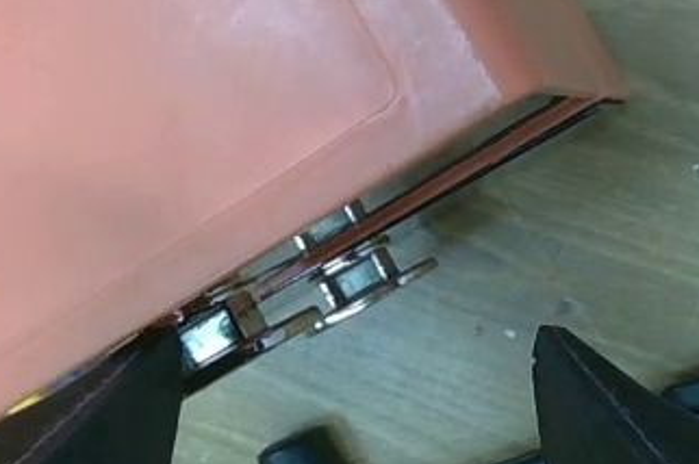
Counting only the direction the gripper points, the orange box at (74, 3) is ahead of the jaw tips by 2.5 centimetres.
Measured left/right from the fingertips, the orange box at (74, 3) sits 4.0 centimetres to the left.
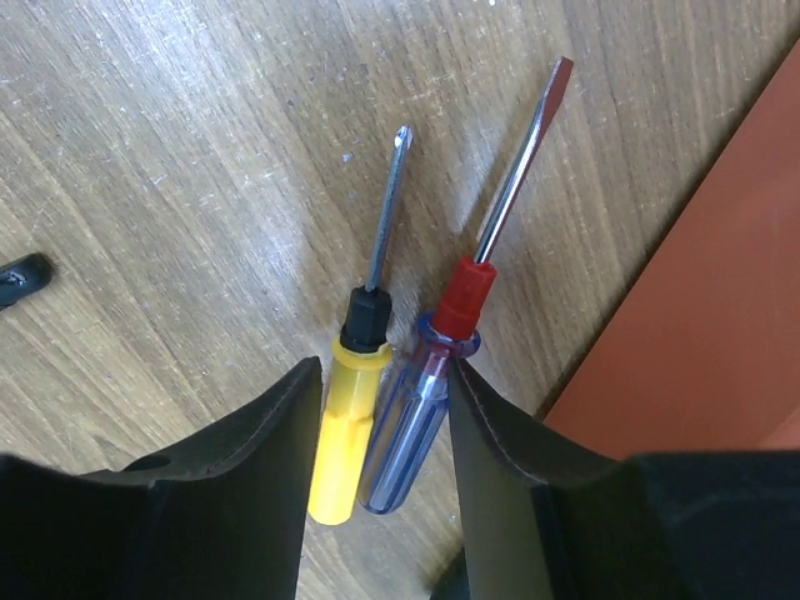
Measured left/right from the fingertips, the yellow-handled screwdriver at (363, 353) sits 0.6 centimetres to the left.
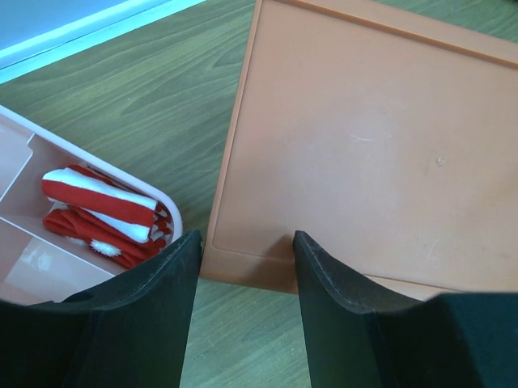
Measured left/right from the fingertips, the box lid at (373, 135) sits 6.5 centimetres to the right.
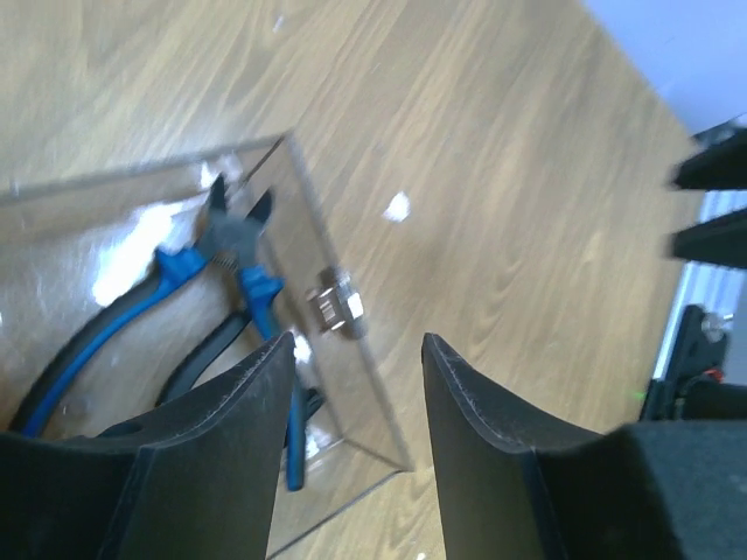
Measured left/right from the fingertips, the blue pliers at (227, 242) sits 6.1 centimetres to the left.
